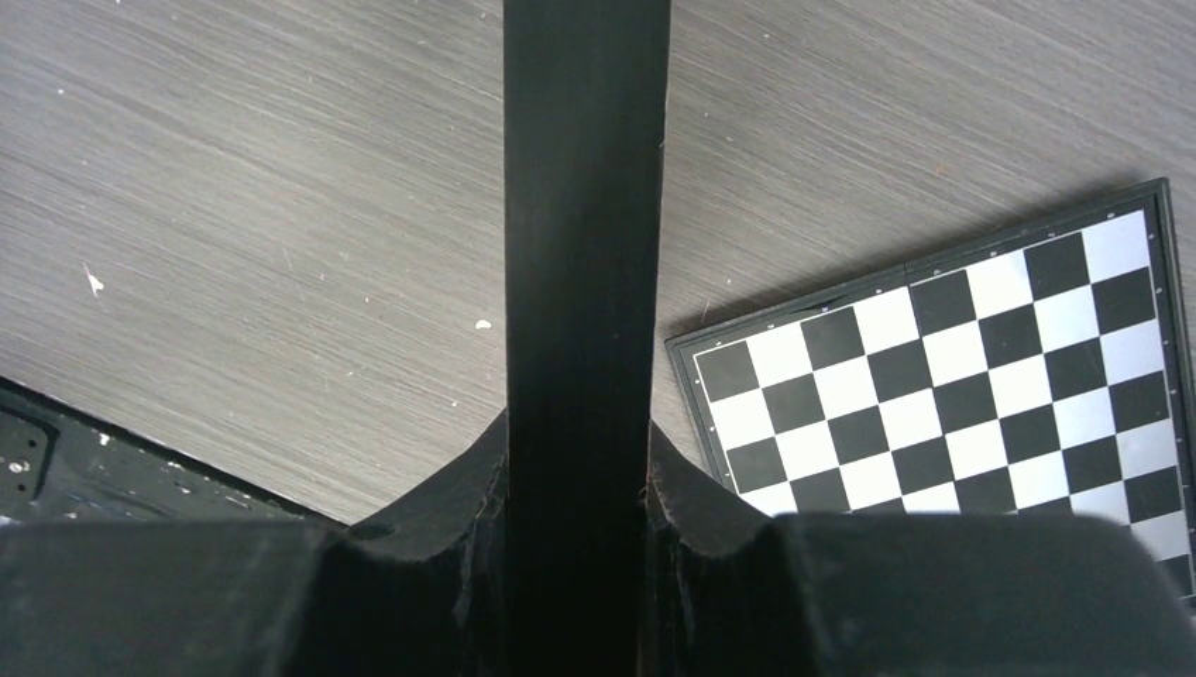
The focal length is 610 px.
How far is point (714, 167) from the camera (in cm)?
39.4
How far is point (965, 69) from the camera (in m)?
0.373
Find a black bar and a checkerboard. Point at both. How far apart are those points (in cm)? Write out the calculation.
Black bar: at (587, 45), depth ≈ 8.9 cm
Checkerboard: at (965, 391), depth ≈ 40.2 cm
Gap in the image plane ≈ 26.0 cm
Depth gap = 40.2 − 8.9 = 31.3 cm
Distance = √(gap in the image plane² + depth gap²) = √(26.0² + 31.3²) = 40.7 cm
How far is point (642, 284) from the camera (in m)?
0.097
